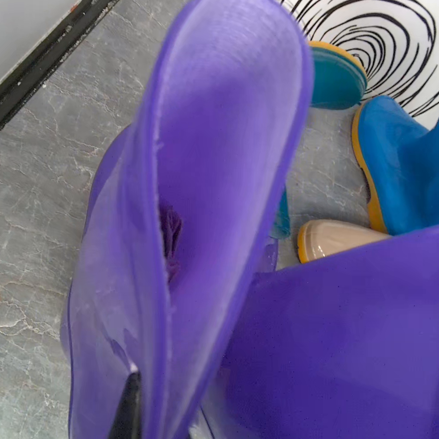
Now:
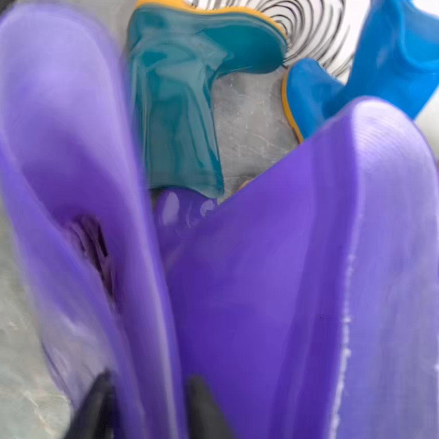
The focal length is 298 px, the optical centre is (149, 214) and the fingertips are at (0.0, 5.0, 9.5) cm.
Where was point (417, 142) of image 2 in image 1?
out of view
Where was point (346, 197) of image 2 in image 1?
out of view
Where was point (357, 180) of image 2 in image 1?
out of view
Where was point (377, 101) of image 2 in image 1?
out of view
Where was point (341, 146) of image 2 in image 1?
out of view
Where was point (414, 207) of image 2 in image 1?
out of view
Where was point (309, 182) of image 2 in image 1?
[438, 273]
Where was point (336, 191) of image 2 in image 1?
out of view
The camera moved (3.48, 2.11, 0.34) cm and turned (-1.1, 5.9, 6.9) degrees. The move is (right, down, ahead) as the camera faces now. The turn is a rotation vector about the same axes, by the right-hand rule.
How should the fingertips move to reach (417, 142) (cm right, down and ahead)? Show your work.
Same point in image 1: out of view, so can't triangulate
Depth ≈ 12.5 cm
Right of the camera ≈ 11.3 cm
Down from the camera ≈ -2.8 cm
Offset = (right, down, depth) - fingertips = (11.3, -2.8, 12.5) - (0.0, 5.0, 9.5) = (11.3, -7.8, 3.0) cm
If I closed now, would that point be between the fingertips? no
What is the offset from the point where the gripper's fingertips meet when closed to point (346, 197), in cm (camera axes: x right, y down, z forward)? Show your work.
Same point in image 1: out of view, so can't triangulate
Depth ≈ 11.1 cm
Right of the camera = (x - centre x) * depth / focal length = (346 - 149) * 11.1 / 298 = 7.3 cm
Down from the camera = (y - centre y) * depth / focal length = (197 - 214) * 11.1 / 298 = -0.6 cm
Offset = (right, down, depth) - fingertips = (7.3, -0.6, 11.1) - (0.0, 5.0, 9.5) = (7.3, -5.6, 1.6) cm
If I closed now, would that point be between the fingertips? no
